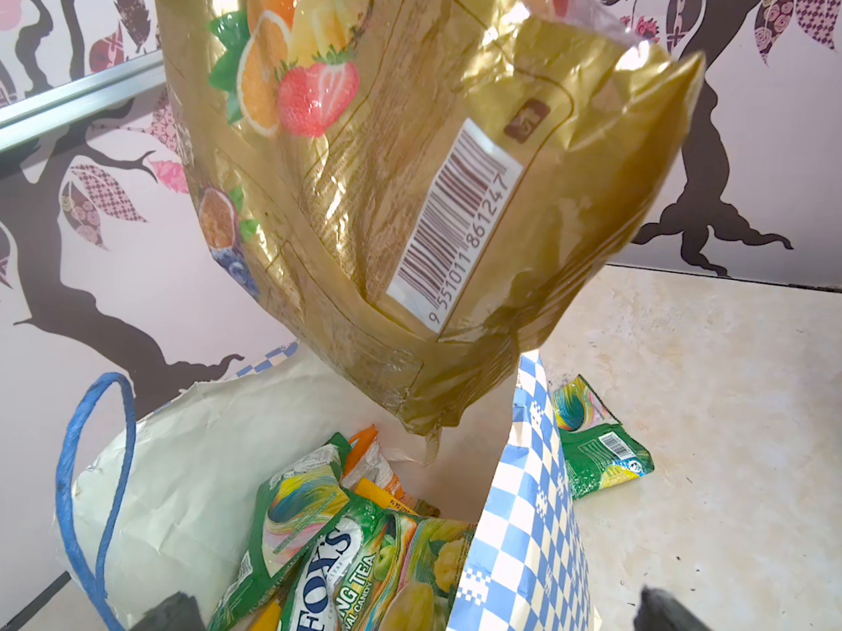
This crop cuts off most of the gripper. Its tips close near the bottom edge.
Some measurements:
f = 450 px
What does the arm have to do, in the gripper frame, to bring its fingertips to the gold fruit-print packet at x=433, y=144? 0.007 m right / 0.082 m up / 0.093 m forward
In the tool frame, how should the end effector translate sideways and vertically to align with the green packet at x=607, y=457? 0.202 m right / 0.196 m down
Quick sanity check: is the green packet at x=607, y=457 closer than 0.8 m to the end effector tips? yes
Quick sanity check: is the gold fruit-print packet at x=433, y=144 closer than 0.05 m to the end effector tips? no
